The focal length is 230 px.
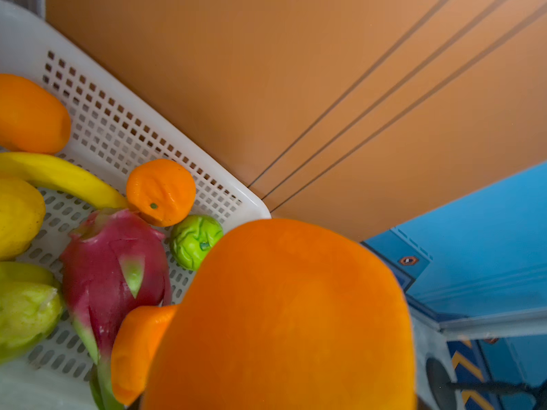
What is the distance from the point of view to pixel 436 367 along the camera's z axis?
1.994 feet

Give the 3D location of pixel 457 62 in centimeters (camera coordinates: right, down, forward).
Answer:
(20.2, -14.6, 24.4)

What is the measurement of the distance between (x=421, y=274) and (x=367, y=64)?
535 millimetres

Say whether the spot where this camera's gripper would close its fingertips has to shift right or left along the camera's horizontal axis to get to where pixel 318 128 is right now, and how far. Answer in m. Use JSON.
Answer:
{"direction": "right", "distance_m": 0.063}

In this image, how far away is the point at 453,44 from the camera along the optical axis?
0.766 feet

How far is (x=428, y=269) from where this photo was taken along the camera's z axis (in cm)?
56.7

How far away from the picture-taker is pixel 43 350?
0.215m

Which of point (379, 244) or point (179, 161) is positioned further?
point (379, 244)

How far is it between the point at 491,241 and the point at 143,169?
2.070ft

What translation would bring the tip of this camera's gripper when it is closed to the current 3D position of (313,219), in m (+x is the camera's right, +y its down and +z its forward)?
(0.083, -0.022, 0.385)

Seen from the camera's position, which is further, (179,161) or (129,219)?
(179,161)

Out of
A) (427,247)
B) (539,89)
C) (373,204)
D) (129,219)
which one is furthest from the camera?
(427,247)

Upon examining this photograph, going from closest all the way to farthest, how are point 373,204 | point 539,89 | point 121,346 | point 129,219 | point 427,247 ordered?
point 121,346, point 129,219, point 539,89, point 373,204, point 427,247

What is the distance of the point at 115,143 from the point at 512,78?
0.468 meters

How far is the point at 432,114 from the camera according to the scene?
0.289 meters

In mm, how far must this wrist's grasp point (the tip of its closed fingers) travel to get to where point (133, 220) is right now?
198

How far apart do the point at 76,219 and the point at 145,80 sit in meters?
0.186

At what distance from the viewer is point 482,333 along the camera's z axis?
0.721 m

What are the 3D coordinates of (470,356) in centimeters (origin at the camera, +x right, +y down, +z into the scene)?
(63.5, 45.7, 73.4)

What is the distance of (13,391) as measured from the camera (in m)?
0.196

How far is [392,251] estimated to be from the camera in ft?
1.738

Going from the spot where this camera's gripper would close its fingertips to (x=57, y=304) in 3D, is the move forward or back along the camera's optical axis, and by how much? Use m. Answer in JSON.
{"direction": "forward", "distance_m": 0.079}

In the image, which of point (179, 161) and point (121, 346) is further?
point (179, 161)

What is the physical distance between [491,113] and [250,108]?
0.308 m

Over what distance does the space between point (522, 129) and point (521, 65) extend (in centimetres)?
8.8

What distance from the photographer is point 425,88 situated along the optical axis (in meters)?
0.268

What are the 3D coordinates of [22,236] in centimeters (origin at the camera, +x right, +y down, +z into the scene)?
(-20.5, 2.4, 19.3)
